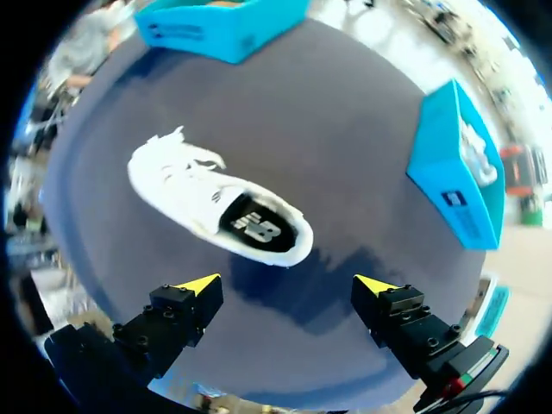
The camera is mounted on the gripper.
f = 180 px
**Question:** How far apart are the surface at (419,98) and the surface at (197,177) in real space, point to point?
**Answer:** Around 57.5 cm, point to point.

**Question:** Is the surface at (323,104) less than 50 cm out from the lens?
**Answer:** Yes

**Question:** Can you measure the surface at (303,65) to the surface at (262,214)?
**Answer:** Approximately 31.6 cm.

**Question:** distance camera the surface at (262,214)
**Answer:** The camera is 23.5 cm from the surface at (262,214).

**Question:** Does the camera see the surface at (213,150) from a shorter distance than the surface at (197,177)?
**Answer:** No

